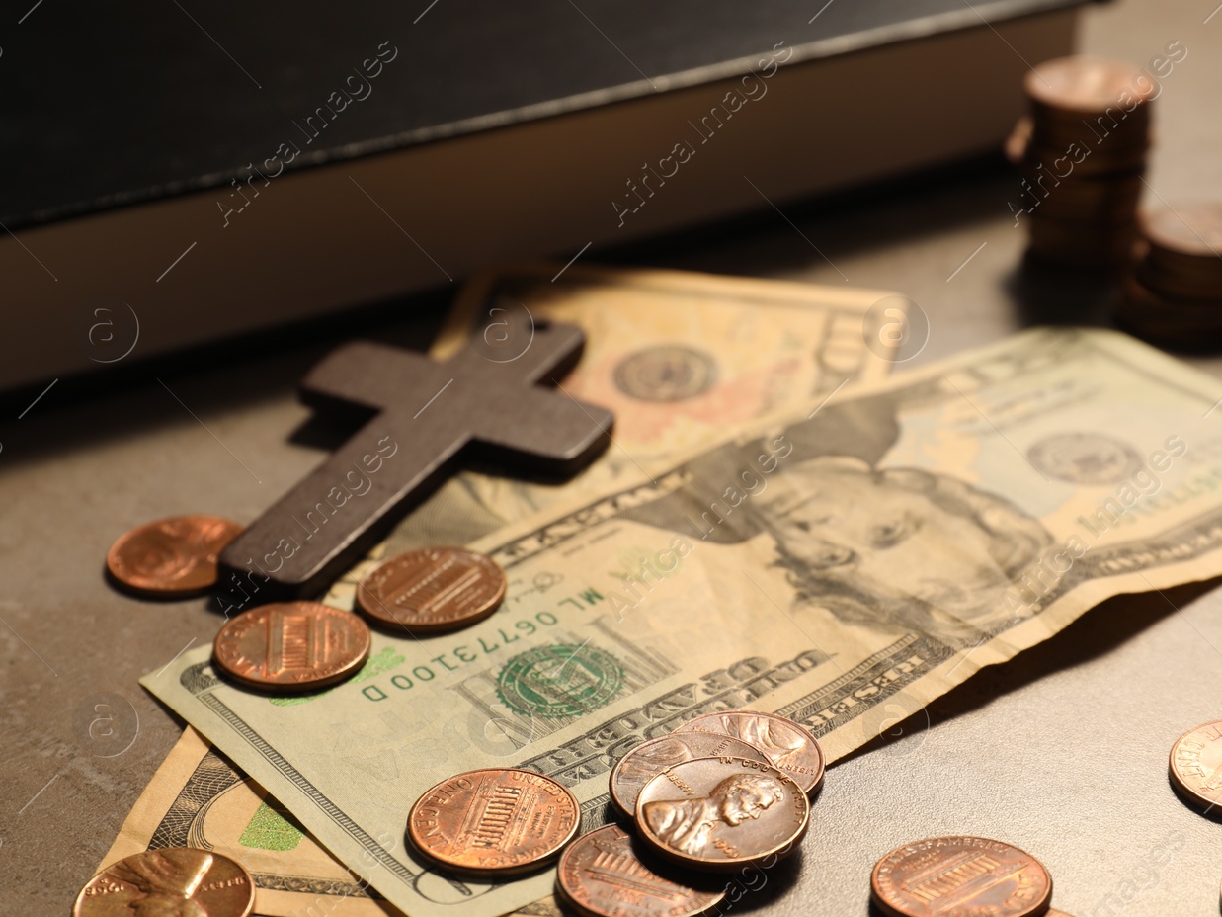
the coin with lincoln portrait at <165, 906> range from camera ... 22 centimetres
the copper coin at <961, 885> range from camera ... 22 centimetres
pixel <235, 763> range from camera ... 24 centimetres
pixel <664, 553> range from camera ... 27 centimetres
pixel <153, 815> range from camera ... 24 centimetres
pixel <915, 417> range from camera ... 30 centimetres
